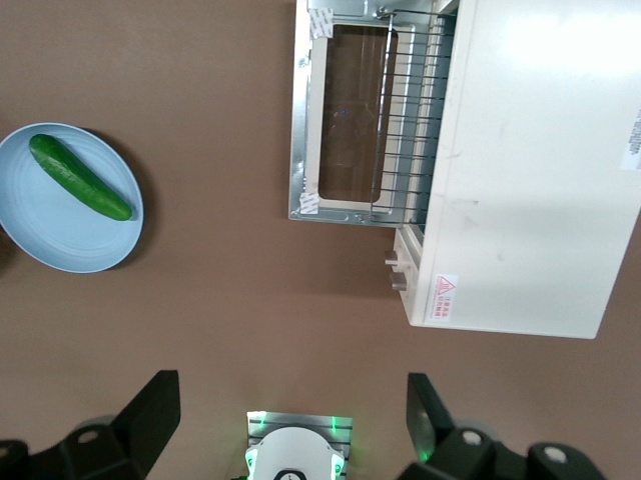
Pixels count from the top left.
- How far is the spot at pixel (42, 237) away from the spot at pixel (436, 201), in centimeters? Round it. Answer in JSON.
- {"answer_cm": 59}
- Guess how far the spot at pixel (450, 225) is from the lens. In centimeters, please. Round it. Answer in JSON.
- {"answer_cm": 38}
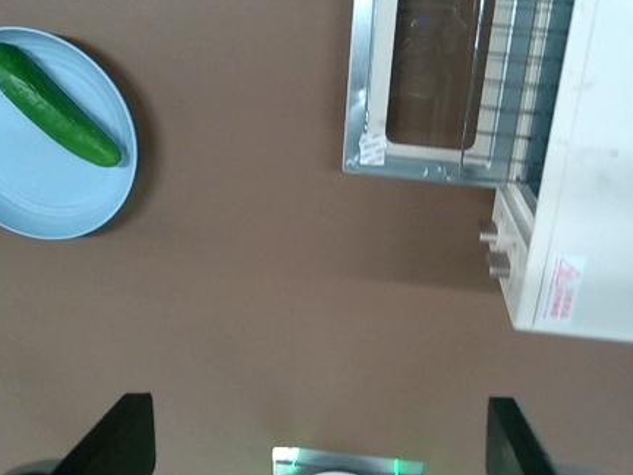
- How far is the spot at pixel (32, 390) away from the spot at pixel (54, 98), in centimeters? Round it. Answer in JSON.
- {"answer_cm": 40}
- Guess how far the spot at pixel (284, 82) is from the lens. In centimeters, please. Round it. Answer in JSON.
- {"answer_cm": 58}
